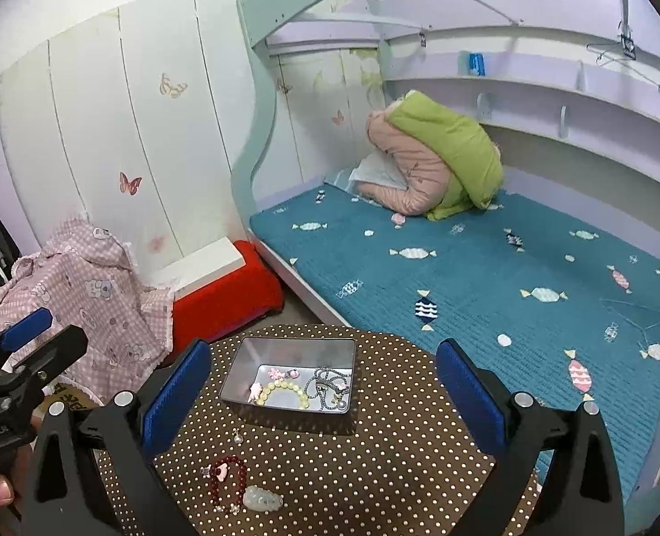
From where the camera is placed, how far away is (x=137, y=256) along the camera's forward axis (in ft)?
3.962

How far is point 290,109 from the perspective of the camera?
1.347 metres

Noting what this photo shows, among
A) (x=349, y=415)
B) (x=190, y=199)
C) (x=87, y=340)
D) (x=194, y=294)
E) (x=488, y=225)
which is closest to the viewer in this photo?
(x=349, y=415)

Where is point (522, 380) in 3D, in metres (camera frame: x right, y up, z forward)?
(0.462, -0.271, 0.509)

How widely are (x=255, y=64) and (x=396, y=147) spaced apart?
2.751 feet

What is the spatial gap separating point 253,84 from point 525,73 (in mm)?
1371

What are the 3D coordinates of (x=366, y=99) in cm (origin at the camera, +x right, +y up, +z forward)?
(24.2, 108.5, 155.8)

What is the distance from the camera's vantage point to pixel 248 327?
139.3cm

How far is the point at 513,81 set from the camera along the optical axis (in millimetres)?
839

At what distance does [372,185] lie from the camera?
1.330 meters

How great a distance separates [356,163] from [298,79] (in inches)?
26.59

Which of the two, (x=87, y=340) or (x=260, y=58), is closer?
(x=87, y=340)

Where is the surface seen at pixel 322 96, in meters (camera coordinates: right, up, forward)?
(-0.040, 0.993, 1.404)

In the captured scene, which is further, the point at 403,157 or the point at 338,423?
the point at 403,157

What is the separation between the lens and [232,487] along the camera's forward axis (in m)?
0.228

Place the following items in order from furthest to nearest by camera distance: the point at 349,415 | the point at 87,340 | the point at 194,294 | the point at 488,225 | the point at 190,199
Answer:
1. the point at 190,199
2. the point at 194,294
3. the point at 488,225
4. the point at 87,340
5. the point at 349,415

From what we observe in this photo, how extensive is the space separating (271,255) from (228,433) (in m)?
1.003

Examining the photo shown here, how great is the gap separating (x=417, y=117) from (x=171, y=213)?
4.181 ft

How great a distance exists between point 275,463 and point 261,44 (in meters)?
1.590

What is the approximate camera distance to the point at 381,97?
1609 millimetres

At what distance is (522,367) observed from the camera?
21.09 inches

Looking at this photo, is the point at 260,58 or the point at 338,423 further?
the point at 260,58

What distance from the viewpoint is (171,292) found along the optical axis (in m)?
1.108
